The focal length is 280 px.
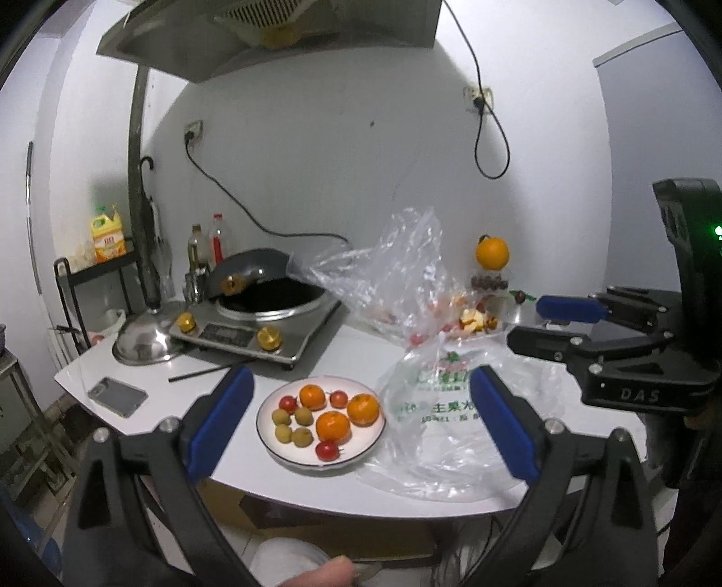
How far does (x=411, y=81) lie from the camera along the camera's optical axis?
2.166ft

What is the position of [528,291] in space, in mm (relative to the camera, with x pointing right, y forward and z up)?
(570, 812, -1)

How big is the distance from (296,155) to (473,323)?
2.319 ft

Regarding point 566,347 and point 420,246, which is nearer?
point 566,347

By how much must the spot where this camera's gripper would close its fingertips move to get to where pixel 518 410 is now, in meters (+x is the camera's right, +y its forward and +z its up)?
(0.056, -0.051, -0.007)

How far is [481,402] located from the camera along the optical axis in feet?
0.34

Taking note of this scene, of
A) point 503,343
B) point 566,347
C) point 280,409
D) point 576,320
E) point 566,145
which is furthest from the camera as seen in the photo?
point 566,145

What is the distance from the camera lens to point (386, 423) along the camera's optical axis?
33.3 centimetres

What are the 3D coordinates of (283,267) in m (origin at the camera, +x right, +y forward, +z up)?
(-0.189, 0.670, 0.059)

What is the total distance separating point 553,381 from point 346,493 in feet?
1.37

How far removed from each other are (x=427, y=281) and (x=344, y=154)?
477mm

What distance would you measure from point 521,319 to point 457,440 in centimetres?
34.1

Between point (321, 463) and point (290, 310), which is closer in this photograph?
point (321, 463)

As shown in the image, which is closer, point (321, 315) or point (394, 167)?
point (321, 315)

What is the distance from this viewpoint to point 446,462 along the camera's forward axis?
28.9 cm

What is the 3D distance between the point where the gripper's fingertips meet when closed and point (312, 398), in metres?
0.28

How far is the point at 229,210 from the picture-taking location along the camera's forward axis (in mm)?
870

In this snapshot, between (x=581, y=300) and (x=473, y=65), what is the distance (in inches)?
34.61

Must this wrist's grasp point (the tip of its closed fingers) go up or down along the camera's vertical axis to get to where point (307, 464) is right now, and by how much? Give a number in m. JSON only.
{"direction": "down", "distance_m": 0.160}

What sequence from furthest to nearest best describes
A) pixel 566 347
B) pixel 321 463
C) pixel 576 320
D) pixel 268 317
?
1. pixel 268 317
2. pixel 321 463
3. pixel 576 320
4. pixel 566 347

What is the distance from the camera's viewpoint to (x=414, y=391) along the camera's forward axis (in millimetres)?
429

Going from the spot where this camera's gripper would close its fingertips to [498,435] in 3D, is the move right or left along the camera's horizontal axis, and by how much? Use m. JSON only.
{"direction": "right", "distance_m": 0.051}

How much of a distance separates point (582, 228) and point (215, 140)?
133.5 centimetres

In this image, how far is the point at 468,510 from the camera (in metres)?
0.22

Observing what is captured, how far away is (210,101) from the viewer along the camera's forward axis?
0.75 meters

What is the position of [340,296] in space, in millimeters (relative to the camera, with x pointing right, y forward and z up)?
(-44, 629, -12)

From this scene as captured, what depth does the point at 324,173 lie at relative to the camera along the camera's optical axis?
31.24 inches
